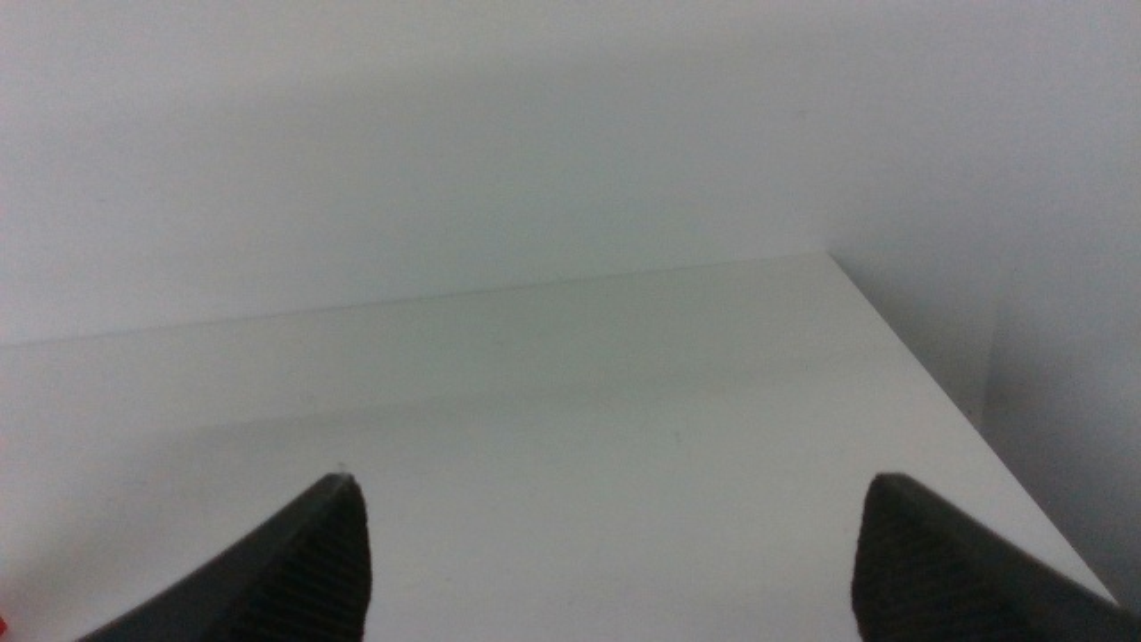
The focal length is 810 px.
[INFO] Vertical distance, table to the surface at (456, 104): 14.8 centimetres.
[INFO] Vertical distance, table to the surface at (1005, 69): 13.4 centimetres.
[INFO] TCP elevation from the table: 18.7 centimetres.
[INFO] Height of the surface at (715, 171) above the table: 7.8 centimetres.
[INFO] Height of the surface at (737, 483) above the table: 0.0 centimetres.
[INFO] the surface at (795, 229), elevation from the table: 2.3 centimetres.
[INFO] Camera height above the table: 26.9 centimetres.
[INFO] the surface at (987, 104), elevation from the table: 10.9 centimetres.
